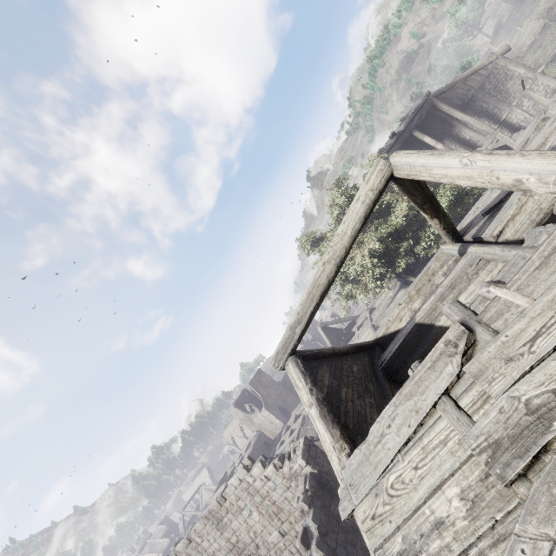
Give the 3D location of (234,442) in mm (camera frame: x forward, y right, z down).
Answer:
(53156, -8389, 31478)

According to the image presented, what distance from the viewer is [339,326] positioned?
59.6 meters

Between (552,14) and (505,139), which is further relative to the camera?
(552,14)

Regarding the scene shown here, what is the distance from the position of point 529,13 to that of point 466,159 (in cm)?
8957

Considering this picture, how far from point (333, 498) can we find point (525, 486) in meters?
11.3

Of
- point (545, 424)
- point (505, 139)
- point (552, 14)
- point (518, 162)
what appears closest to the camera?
point (545, 424)

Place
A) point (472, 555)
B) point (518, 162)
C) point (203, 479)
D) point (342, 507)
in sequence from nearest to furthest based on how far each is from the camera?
point (472, 555)
point (518, 162)
point (342, 507)
point (203, 479)

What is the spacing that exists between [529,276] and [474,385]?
1.33m

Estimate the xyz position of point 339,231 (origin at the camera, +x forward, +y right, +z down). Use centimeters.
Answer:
(571, 126, -95)

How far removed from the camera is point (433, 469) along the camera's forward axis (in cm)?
302

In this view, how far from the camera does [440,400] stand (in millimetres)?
3195

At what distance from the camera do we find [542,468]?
234cm

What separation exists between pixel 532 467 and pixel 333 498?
11.3m

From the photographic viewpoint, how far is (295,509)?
12.2 meters

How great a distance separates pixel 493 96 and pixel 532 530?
28.0 meters

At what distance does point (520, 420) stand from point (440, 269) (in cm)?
804

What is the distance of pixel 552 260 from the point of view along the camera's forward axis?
9.62 ft

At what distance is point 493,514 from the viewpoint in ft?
8.17

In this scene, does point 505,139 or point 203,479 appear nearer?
point 505,139

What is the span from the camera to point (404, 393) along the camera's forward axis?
353 cm

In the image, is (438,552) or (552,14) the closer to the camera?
(438,552)

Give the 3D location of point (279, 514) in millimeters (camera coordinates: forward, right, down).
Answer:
(12484, 59, 10631)

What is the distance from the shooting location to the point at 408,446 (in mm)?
3338
